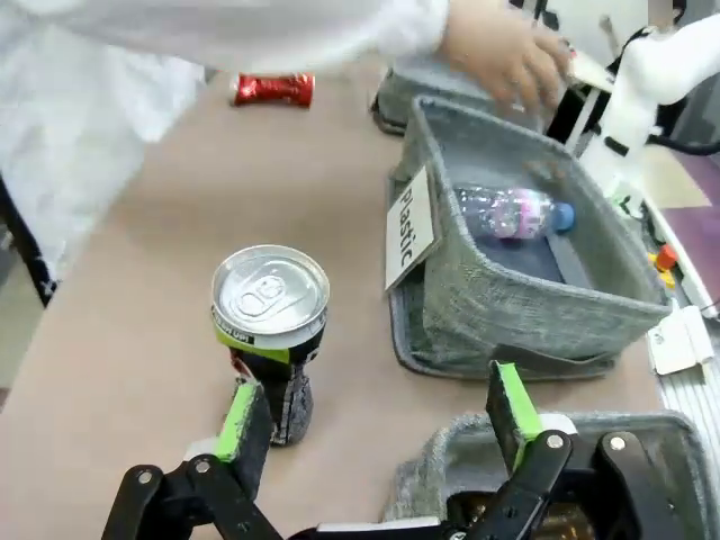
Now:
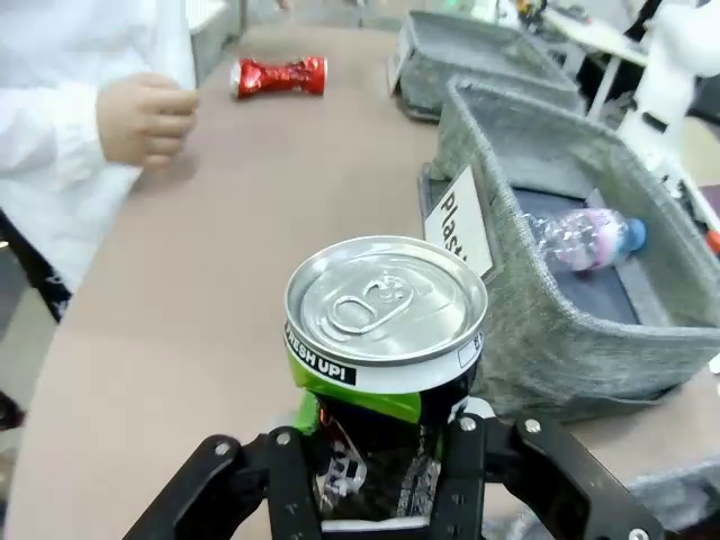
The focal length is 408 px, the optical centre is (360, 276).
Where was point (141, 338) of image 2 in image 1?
[140, 290]
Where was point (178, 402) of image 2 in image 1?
[168, 341]
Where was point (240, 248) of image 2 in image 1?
[229, 225]
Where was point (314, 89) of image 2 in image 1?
[302, 100]
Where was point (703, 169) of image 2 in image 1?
[666, 192]
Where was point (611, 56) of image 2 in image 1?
[591, 88]
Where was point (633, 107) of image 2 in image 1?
[598, 132]
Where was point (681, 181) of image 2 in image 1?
[642, 202]
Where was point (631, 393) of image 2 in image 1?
[553, 349]
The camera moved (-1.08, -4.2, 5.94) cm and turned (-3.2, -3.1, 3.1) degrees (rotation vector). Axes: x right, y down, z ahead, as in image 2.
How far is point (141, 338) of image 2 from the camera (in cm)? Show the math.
Same point in image 1: (140, 290)
Lens distortion: too large to triangulate
Depth by eye ≈ 27.2 cm
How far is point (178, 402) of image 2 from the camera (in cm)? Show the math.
Same point in image 1: (168, 341)
Lens distortion: too large to triangulate
Depth by eye ≈ 24.6 cm
